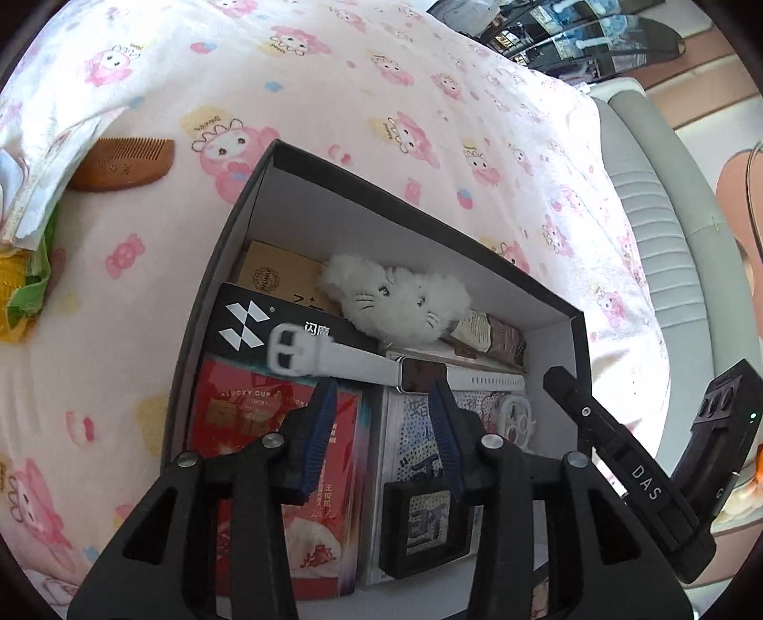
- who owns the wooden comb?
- Can't tell who owns it from a photo.
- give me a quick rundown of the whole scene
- A black gripper is reaching into an open box with a dark rim, sitting on a pink cartoon-print sheet. Inside are a white-strapped watch, a fluffy white toy with a whiskered face, a red pack and some other small items. A wooden comb lies on the sheet to the left, and there's a pale padded headboard on the right.
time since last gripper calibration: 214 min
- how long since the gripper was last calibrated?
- 214 min
- What's the distance from my viewpoint to the white smartwatch at <362, 365>? Tell me briefly.
- Close to 16.3 centimetres.
- Of the white fluffy cat toy at <395, 300> and the red packet at <337, 465>, which has the smaller depth? Tell me briefly.
- The red packet, by the look of it.
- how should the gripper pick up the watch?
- Gently by the strap, avoiding the screen
